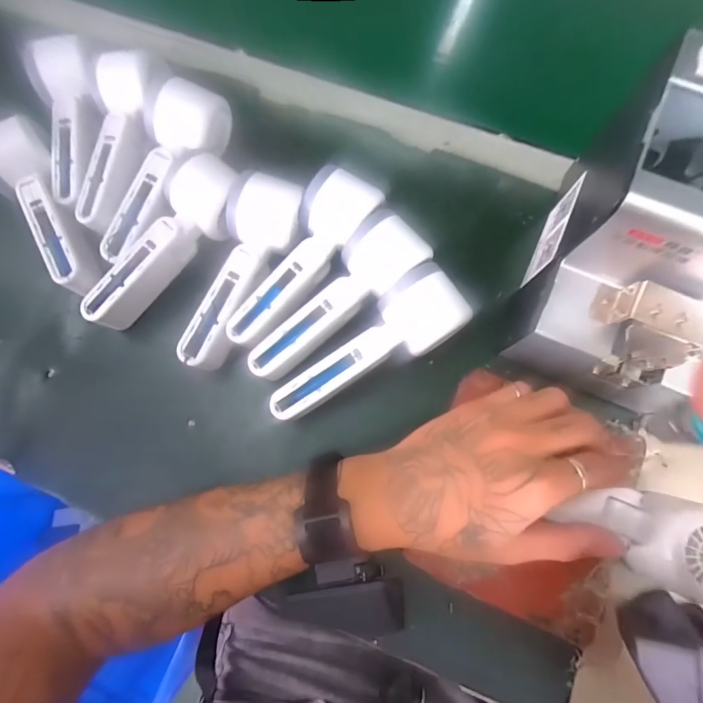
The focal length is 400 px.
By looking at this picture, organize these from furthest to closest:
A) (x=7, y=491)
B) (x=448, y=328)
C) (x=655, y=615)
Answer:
(x=7, y=491) → (x=448, y=328) → (x=655, y=615)

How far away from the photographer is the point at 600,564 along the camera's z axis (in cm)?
26.6

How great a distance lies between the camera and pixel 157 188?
0.327 metres

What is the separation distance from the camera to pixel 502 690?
289mm

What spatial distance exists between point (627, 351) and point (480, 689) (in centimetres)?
25.8

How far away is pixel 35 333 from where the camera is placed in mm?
338

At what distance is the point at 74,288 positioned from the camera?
32.0 centimetres

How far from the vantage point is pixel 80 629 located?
236 millimetres

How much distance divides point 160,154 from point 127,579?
1.020 feet

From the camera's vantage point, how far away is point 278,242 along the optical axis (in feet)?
1.062

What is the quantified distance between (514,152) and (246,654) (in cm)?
56.1

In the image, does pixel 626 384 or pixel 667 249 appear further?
pixel 626 384

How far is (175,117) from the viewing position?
32.5 cm

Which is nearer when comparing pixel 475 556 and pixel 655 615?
pixel 655 615

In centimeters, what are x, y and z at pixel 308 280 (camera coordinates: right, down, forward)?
(-3.4, -5.6, 32.0)

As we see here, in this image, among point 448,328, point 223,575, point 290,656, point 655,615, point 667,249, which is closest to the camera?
point 655,615

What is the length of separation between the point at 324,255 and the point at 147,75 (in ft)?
0.715

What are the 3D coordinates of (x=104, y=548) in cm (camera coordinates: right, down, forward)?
(-15.2, 12.1, 24.9)

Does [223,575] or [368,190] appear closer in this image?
[223,575]

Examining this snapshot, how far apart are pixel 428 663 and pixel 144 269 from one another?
367 millimetres

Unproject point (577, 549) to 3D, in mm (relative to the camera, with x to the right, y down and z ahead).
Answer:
(133, 116, 238)

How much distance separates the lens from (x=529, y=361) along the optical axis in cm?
31.5

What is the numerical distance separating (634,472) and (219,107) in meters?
0.428
